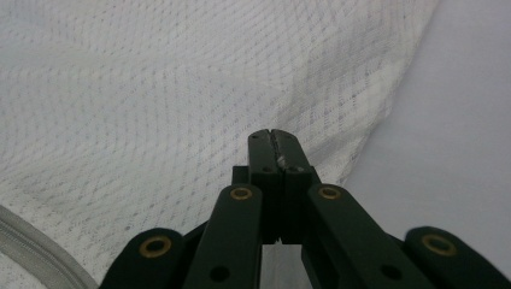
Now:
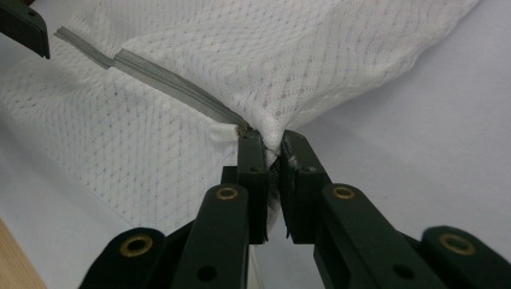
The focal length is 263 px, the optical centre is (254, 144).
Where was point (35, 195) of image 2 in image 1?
out of view
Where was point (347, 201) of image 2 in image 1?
on the gripper
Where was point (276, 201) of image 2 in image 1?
moved
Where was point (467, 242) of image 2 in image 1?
on the gripper
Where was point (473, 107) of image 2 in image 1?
hidden
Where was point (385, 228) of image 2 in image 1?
on the gripper
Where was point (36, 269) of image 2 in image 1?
out of view
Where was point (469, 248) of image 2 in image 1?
on the gripper
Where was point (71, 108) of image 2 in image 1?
out of view
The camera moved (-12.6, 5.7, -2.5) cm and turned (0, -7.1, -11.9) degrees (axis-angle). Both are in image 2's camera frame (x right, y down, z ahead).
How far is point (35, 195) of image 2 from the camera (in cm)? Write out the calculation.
Same point in image 1: out of view, so can't triangulate
Estimated depth ≈ 18.7 cm
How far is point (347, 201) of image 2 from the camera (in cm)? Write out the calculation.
Same point in image 1: it moves with the camera, so can't triangulate
Estimated depth ≈ 6.7 cm
